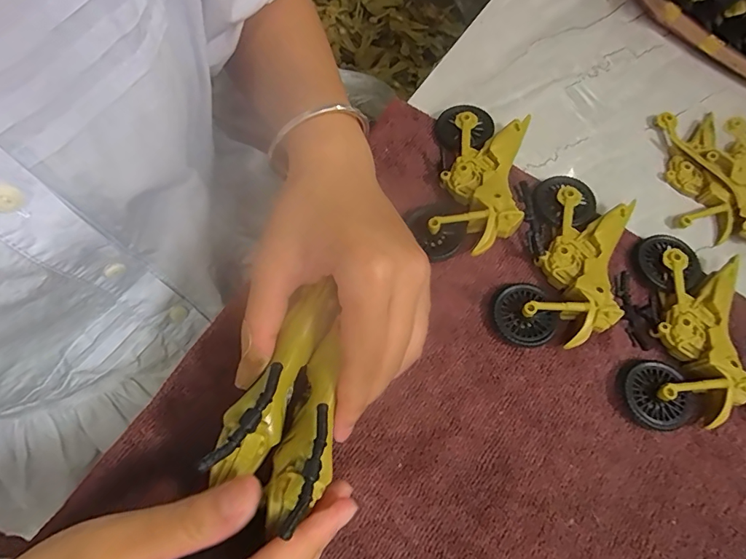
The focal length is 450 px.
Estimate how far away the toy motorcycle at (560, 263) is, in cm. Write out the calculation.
Endpoints: (564, 185), (564, 349)
True size ~ 9.8 cm
Size in the image = 349 - 185 = 164 px
Distance = focal length * true size / size in the image = 450 * 9.8 / 164 = 26.9 cm
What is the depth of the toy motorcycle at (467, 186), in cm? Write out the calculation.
Endpoints: (471, 112), (471, 255)
True size ~ 9.0 cm
Size in the image = 255 - 112 = 143 px
Distance = focal length * true size / size in the image = 450 * 9.0 / 143 = 28.3 cm
